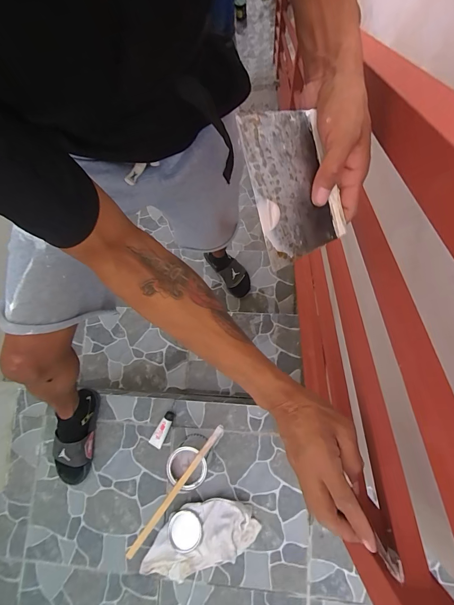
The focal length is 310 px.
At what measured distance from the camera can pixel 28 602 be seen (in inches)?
30.65

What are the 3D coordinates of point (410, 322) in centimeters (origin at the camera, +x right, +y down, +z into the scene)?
(18.8, 2.1, 31.5)

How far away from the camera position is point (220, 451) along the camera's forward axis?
0.848m

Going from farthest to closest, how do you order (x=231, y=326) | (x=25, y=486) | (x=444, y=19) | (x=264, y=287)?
(x=264, y=287), (x=25, y=486), (x=444, y=19), (x=231, y=326)

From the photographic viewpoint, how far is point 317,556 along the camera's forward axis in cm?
77.8

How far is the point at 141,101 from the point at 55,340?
38.2 centimetres

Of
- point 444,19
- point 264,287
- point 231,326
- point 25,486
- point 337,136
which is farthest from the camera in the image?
point 264,287

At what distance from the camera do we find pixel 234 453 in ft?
2.790

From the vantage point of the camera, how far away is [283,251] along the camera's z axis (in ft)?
0.995

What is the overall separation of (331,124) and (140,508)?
3.181 feet

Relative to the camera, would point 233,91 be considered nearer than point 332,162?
No

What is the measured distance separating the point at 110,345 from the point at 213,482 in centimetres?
56.8

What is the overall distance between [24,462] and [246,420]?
63.7 cm

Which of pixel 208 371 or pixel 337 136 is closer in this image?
pixel 337 136

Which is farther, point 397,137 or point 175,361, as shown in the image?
point 175,361

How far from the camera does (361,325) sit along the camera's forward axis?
0.475m

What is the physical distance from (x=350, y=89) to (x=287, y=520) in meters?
0.942

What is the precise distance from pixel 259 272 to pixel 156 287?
3.244 ft

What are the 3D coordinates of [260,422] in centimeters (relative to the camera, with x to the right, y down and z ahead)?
(9.6, 34.0, 86.4)

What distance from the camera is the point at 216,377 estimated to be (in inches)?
41.16

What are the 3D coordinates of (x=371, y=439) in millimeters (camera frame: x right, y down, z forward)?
(172, 163, 363)

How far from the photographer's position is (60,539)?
816 mm

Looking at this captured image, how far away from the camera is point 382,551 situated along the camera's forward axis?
274 millimetres
